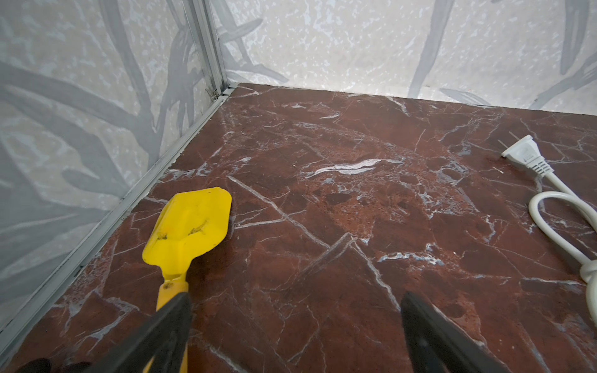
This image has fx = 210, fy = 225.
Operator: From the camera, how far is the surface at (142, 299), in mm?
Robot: 163 millimeters
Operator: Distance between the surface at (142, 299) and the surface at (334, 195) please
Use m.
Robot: 0.189 meters
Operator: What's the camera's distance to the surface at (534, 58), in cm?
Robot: 32.8 centimeters
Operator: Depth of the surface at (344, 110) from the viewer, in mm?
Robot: 344 millimeters
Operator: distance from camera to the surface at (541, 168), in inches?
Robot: 9.3 inches
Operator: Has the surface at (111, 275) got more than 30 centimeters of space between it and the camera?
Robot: no
